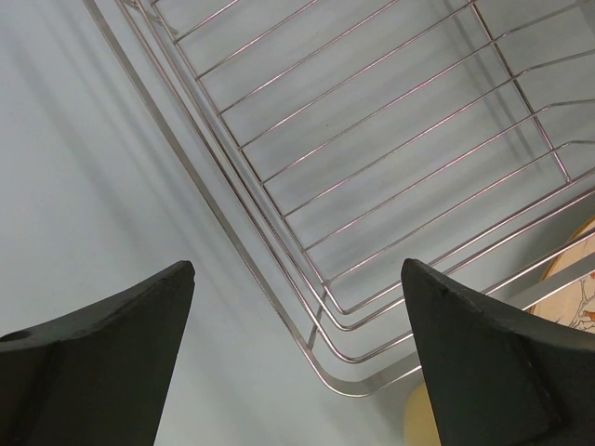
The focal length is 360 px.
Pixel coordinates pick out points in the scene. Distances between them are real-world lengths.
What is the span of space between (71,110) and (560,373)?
335mm

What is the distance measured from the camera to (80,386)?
3.07 inches

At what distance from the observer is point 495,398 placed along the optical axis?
0.076 m

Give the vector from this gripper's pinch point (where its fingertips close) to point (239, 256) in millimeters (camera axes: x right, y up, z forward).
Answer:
(-44, -12, 144)

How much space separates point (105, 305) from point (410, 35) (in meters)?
0.271

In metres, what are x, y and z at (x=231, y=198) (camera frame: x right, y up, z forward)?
(-0.051, 0.017, 0.289)

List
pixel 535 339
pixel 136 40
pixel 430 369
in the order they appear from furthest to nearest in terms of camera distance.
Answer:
pixel 136 40, pixel 430 369, pixel 535 339

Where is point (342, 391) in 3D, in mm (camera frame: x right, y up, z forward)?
(24, -89, 189)

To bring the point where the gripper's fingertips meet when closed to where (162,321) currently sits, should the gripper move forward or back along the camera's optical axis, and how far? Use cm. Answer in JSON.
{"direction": "back", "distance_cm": 2.9}

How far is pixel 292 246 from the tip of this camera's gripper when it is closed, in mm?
142

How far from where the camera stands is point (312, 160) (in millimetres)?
284

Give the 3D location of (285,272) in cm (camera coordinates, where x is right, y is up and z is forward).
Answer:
(-0.8, -3.7, 25.9)

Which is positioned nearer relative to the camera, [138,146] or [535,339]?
[535,339]

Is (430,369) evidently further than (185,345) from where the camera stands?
No

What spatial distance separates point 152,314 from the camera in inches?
4.46

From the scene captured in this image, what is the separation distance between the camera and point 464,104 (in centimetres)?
27.5

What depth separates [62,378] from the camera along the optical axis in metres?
0.073

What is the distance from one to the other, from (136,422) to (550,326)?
4.28 inches

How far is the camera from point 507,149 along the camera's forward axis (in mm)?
278

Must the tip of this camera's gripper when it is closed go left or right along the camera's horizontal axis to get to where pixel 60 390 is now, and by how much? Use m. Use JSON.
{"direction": "left", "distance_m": 0.045}

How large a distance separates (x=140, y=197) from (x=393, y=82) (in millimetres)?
215

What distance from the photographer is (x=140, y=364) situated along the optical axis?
105 mm

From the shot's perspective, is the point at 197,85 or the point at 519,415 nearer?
the point at 519,415

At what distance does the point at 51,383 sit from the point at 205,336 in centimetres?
24.3

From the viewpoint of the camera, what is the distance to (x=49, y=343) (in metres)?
0.071

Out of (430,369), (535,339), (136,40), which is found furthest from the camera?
(136,40)
